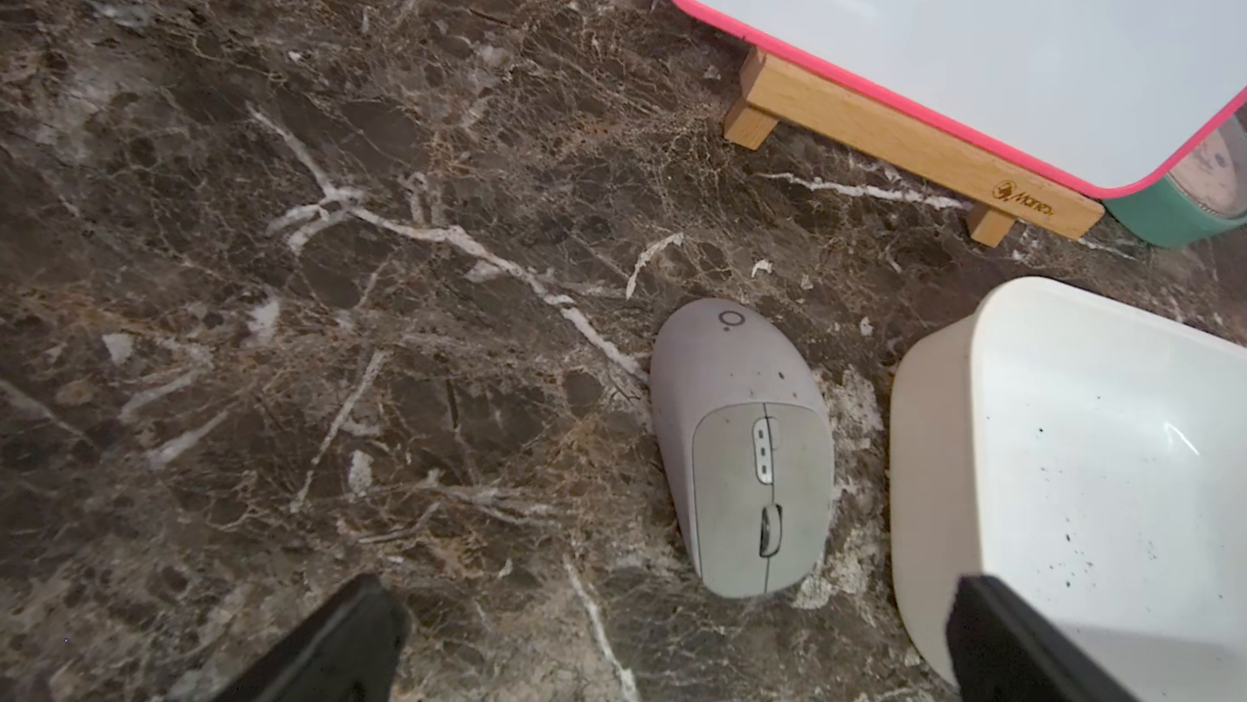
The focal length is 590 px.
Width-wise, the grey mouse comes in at 63 millimeters.
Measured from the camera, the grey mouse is 211 millimeters away.
